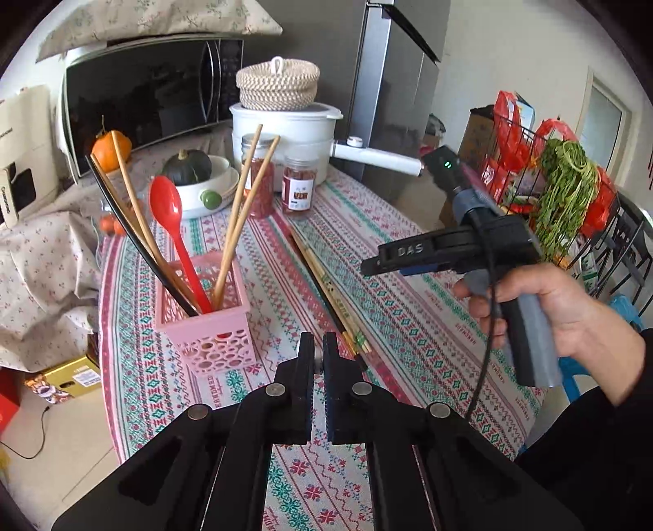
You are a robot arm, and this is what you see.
<question>which one is more distant the surface at x=225, y=168 or the surface at x=335, y=152</question>
<answer>Farther: the surface at x=335, y=152</answer>
<question>The surface at x=272, y=299 vs the surface at x=251, y=180, which is nearer the lens?</question>
<answer>The surface at x=272, y=299 is nearer.</answer>
<question>How much distance separates the camera from the surface at x=486, y=332?</question>
<answer>17.4 cm.</answer>
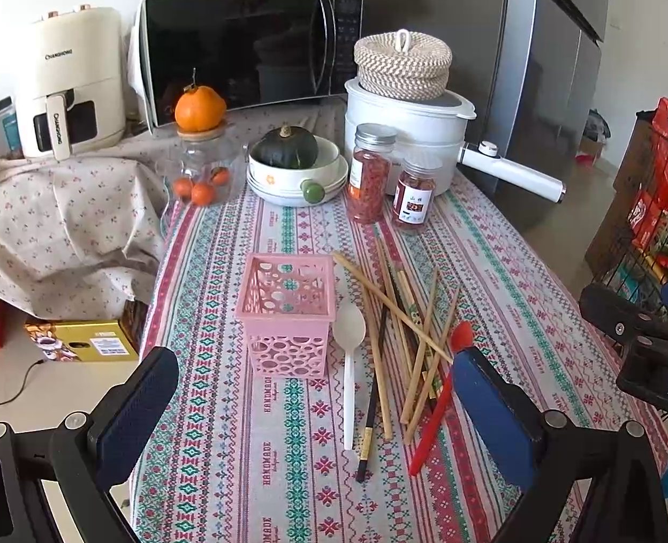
<question>which one is more distant the surface at x=535, y=394 or the surface at x=500, y=485</question>
<answer>Farther: the surface at x=535, y=394</answer>
<question>The surface at x=593, y=251 vs the surface at x=201, y=341, which is nearer the lens?</question>
<answer>The surface at x=201, y=341 is nearer.</answer>
<question>How much distance separates the camera from the surface at x=201, y=243?</question>
<answer>45.2 cm.</answer>
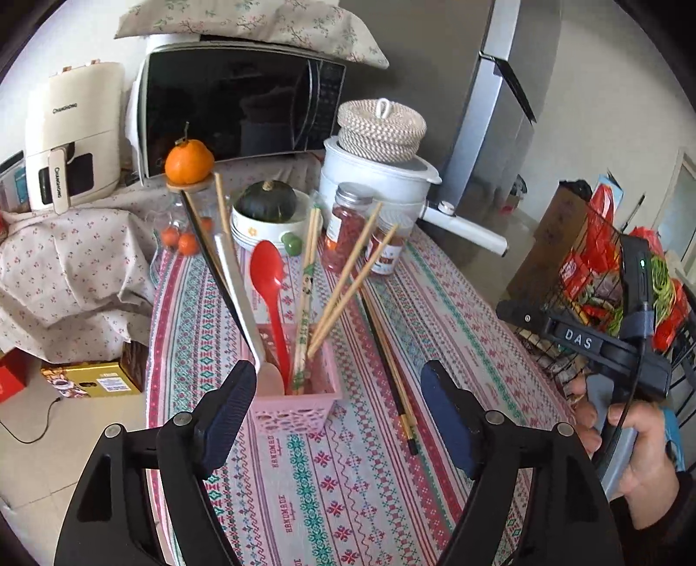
<question>which one is more distant the surface at x=346, y=214 or the surface at x=286, y=125</question>
<answer>Farther: the surface at x=286, y=125</answer>
<question>The surface at x=127, y=295 vs the surface at x=410, y=496, which is nearer the lens?</question>
<answer>The surface at x=410, y=496 is nearer.</answer>
<question>How much distance separates the camera from the surface at x=441, y=477?</question>
<answer>23.7 cm.</answer>
